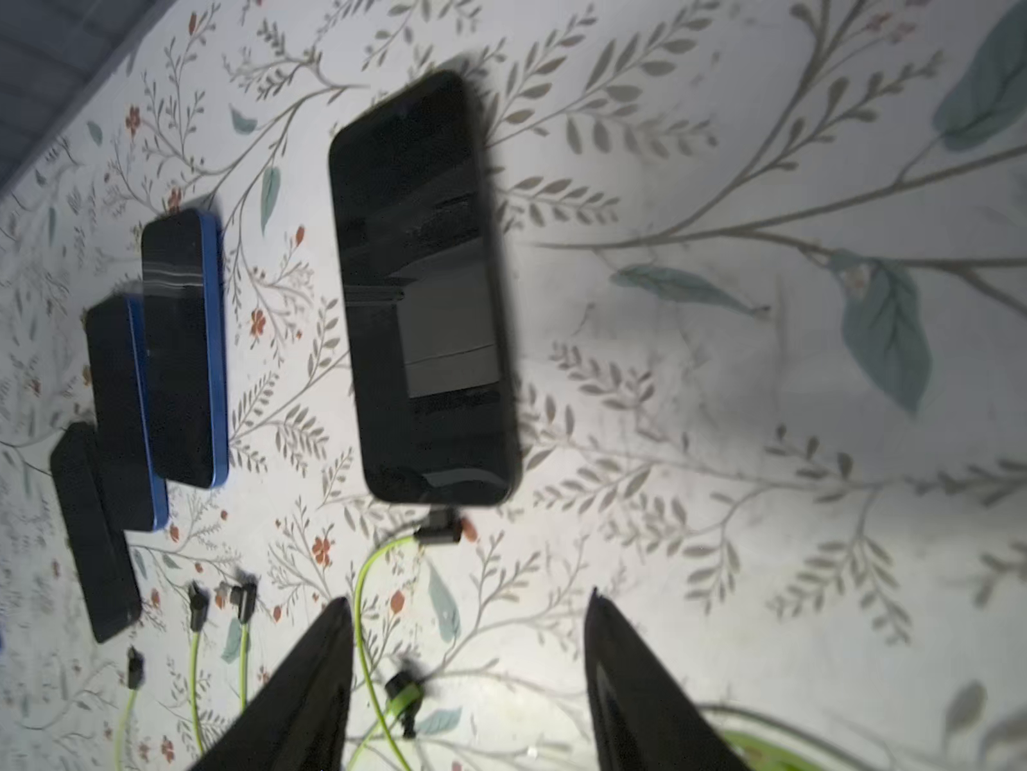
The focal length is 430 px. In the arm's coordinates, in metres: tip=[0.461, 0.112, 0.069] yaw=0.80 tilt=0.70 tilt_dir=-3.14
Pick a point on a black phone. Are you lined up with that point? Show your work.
Black phone: at (97, 541)
Where the gripper would land if lowered straight down: (571, 537)
Gap right in the image ≈ -0.347 m
Gap up in the image ≈ -0.059 m
Image right, in the arm's axes = (cos(yaw), sin(yaw)) = (cos(0.80), sin(0.80)) = (0.697, 0.717)
Image up, in the arm's axes = (-sin(yaw), cos(yaw)) = (-0.717, 0.697)
Move = gap right × image right + gap up × image up = -0.347 × (0.697, 0.717) + (-0.059) × (-0.717, 0.697) = (-0.200, -0.290) m
Target = tip + move = (0.461, 0.112) + (-0.200, -0.290) = (0.261, -0.178) m
Length of the move = √((-0.200)² + (-0.290)²) = 0.352 m
Lined up (within 0.02 m)? 0.352 ≥ 0.02, so no
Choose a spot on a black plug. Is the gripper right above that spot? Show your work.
Black plug: at (196, 592)
Where the gripper would land if lowered straight down: (571, 537)
Gap right in the image ≈ -0.233 m
Gap up in the image ≈ -0.070 m
Image right, in the arm's axes = (cos(yaw), sin(yaw)) = (cos(0.80), sin(0.80)) = (0.697, 0.717)
Image up, in the arm's axes = (-sin(yaw), cos(yaw)) = (-0.717, 0.697)
Move = gap right × image right + gap up × image up = -0.233 × (0.697, 0.717) + (-0.070) × (-0.717, 0.697) = (-0.112, -0.216) m
Target = tip + move = (0.461, 0.112) + (-0.112, -0.216) = (0.349, -0.104) m
Length of the move = √((-0.112)² + (-0.216)²) = 0.243 m
Lined up (within 0.02 m)? 0.243 ≥ 0.02, so no
